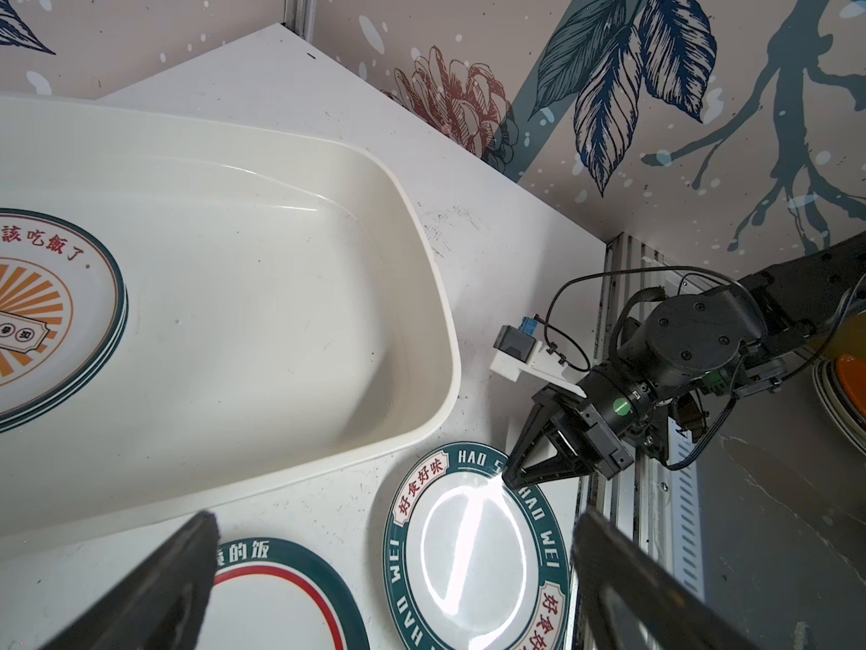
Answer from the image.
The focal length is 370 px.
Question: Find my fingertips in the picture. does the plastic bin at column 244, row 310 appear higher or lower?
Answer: higher

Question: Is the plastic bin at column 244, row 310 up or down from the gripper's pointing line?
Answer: down

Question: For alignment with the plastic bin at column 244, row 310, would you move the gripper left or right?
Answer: left

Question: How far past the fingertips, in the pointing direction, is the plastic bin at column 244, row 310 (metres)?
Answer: roughly 0.274 metres

